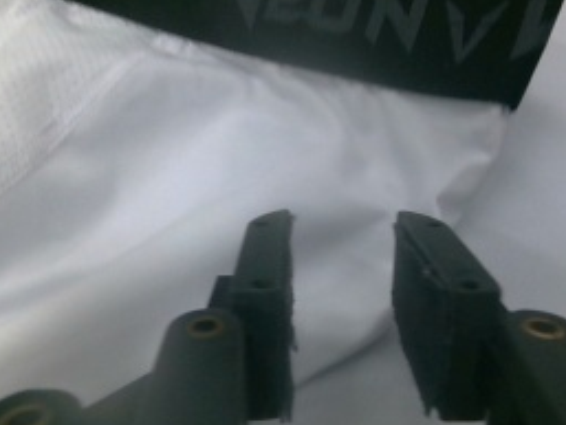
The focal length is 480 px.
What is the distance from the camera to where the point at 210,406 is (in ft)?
0.183

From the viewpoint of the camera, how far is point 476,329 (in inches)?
2.81

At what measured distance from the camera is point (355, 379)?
10.0cm

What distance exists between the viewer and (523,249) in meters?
0.129

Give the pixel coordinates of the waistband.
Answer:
(331,12)

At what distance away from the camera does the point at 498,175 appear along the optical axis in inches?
5.29

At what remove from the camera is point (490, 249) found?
0.119m
